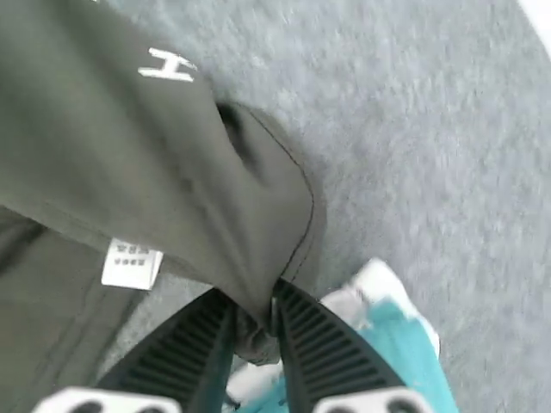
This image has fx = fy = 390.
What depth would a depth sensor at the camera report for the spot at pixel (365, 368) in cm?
8.6 centimeters.
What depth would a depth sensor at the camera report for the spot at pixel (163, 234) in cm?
12.9 centimeters.
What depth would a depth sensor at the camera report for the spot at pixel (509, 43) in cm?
28.3 centimeters.
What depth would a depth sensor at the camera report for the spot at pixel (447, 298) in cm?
27.8 centimeters.
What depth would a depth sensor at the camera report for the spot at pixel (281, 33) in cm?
20.3 centimeters.
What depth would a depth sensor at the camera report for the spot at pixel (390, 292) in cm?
22.7 centimeters.
